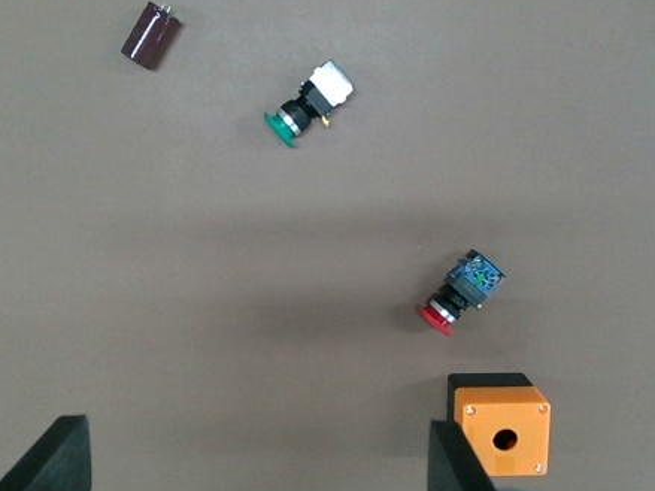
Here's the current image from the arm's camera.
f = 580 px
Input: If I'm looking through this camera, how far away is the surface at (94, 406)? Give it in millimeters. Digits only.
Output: 581
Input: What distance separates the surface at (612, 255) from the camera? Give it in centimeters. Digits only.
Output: 55
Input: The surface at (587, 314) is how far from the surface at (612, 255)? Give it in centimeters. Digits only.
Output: 6
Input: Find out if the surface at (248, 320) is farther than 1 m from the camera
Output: No.
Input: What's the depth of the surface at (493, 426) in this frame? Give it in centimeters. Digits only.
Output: 53
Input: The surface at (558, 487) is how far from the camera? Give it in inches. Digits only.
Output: 24
